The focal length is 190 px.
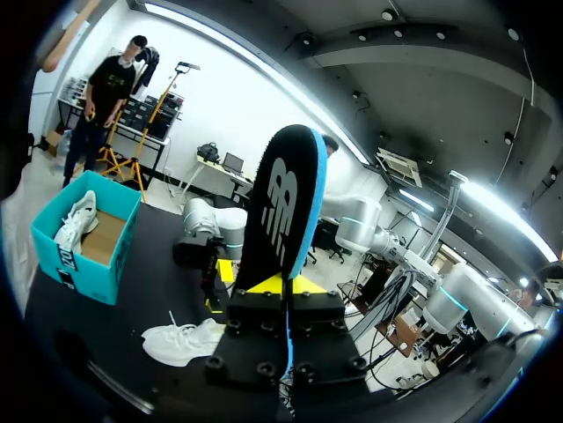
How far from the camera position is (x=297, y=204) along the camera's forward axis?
0.368ft

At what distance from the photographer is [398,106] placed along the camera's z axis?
283.7 centimetres

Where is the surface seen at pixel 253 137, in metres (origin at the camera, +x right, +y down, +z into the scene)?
(-0.608, -1.359, 3.365)

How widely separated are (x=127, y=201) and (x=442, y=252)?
7069mm

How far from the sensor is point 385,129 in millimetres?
4053

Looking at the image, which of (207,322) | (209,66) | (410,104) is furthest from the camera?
(410,104)

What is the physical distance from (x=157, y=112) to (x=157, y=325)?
2816 millimetres

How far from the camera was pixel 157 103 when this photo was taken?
1985mm

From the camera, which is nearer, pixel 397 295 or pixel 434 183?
pixel 397 295

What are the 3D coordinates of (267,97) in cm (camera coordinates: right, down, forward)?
(-33.8, -212.8, 312.7)

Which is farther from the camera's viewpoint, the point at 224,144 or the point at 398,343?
the point at 224,144

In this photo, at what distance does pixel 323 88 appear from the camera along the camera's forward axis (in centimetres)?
322.3

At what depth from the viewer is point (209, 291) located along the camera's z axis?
1.135 feet

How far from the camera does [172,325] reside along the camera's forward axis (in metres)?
0.33

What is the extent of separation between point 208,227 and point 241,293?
0.39m

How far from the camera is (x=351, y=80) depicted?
3.10 metres

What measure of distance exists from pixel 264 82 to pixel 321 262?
3876 millimetres

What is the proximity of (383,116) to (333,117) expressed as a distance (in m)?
1.37

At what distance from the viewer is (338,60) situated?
214.1 centimetres

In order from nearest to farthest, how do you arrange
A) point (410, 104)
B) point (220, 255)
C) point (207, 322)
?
point (220, 255)
point (207, 322)
point (410, 104)

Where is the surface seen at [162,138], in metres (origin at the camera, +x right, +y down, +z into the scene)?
(-1.843, -1.030, 2.193)

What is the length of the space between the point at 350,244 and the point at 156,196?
2762 millimetres

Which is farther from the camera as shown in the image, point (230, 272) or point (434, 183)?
point (434, 183)
